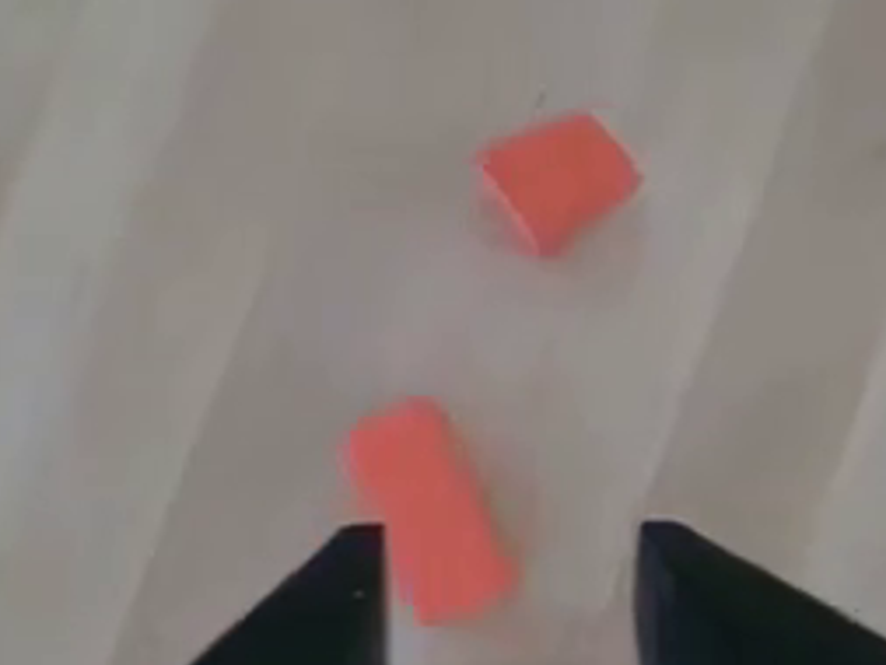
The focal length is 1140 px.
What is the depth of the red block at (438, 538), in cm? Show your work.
True span: about 6.6 cm
Edge pixels: (383, 407), (472, 616)
Span in pixels = sqrt((472 - 383)^2 + (616 - 407)^2) = 227 px
Depth = focal length * true span / span in pixels = 1140 * 6.6 / 227 = 33.1 cm
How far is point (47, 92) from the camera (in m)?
0.394
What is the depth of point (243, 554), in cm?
36.8
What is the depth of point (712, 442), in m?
0.349
